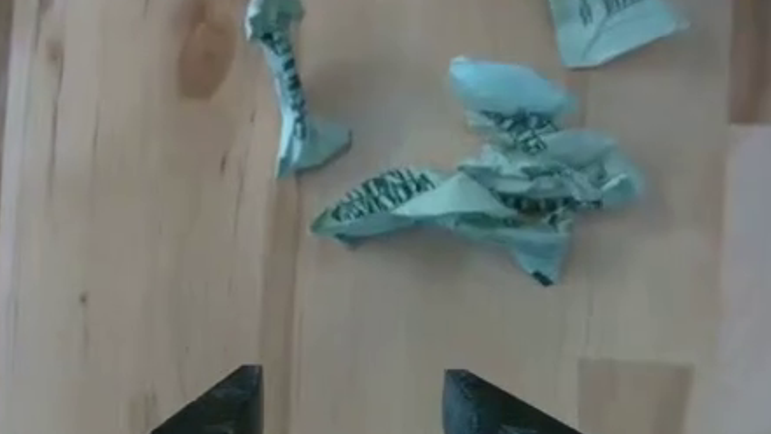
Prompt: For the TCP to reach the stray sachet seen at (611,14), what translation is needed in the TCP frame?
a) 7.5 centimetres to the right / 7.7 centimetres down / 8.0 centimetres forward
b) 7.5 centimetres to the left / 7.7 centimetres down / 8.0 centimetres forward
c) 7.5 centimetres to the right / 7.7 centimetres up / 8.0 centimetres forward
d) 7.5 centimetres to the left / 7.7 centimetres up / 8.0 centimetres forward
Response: c)

